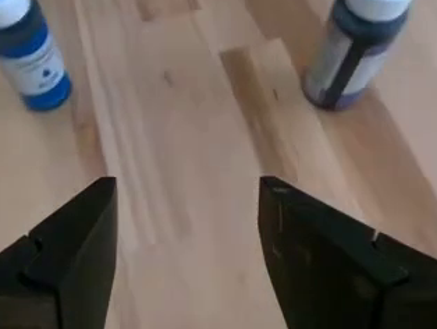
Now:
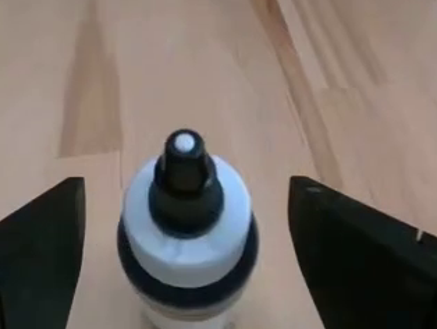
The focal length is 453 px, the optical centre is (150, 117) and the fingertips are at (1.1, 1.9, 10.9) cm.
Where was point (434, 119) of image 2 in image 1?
[227, 272]
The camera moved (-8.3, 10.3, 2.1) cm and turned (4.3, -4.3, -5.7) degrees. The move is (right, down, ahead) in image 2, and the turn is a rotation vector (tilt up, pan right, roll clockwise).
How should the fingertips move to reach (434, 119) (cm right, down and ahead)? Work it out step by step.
Same point in image 1: (227, 272)
Lens distortion: small
Corrected for the turn = (227, 272) rotated by (-4.3, 4.3, 5.7) degrees = (247, 323)
Parallax in y = 323 - 119 = 204 px
Pixels from centre = 323 - 117 = 206 px
Depth = (focal length * move down - pixels from centre * move ahead) / parallax = (453 * 10.3 - 206 * 2.1) / 204 = (4665.9 - 432.6) / 204 = 4233.3 / 204 = 20.8 cm
Right of the camera ≈ 13.2 cm
Down from the camera ≈ 0.1 cm
From the fingertips = (right, down, depth) - fingertips = (13.2, 0.1, 20.8) - (1.1, 1.9, 10.9) = (12.1, -1.8, 9.9) cm
Between the fingers? no
